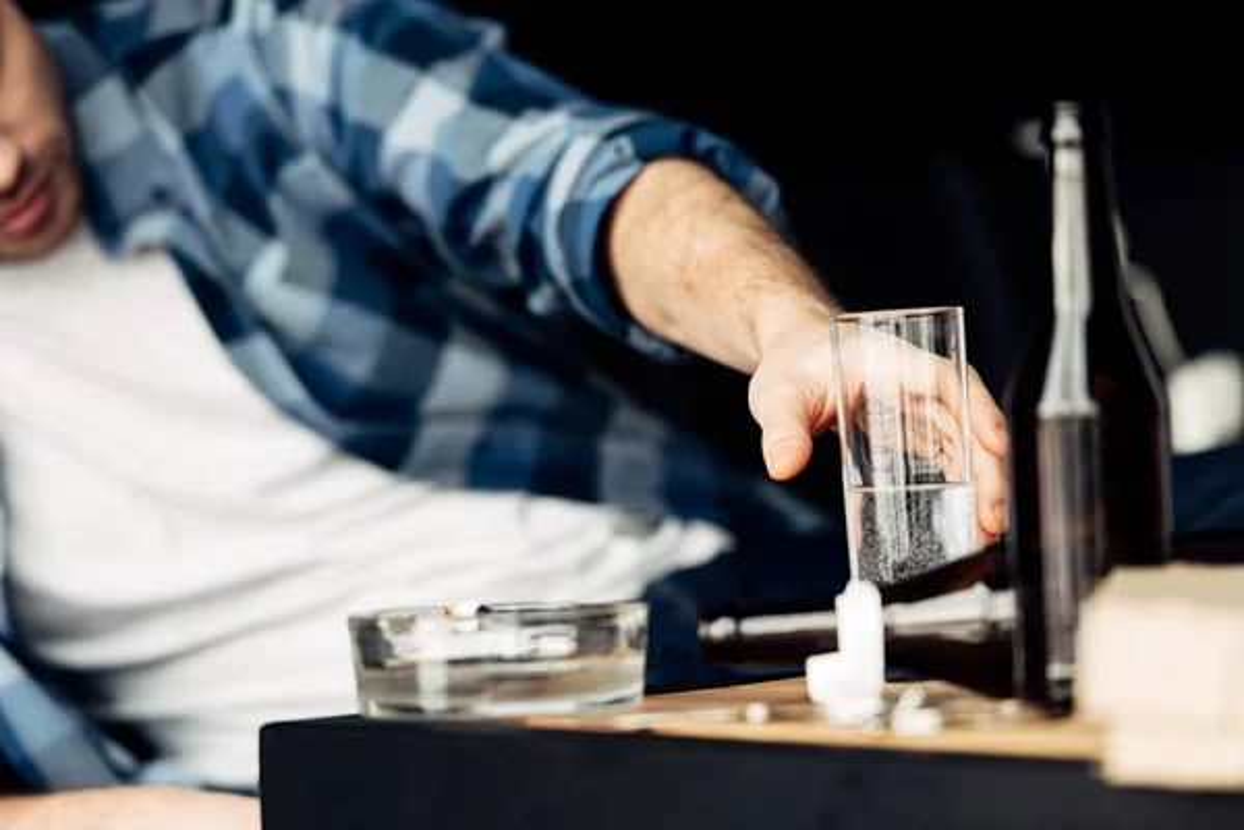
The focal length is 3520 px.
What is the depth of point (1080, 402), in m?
1.436
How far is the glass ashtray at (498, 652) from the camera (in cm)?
153.8
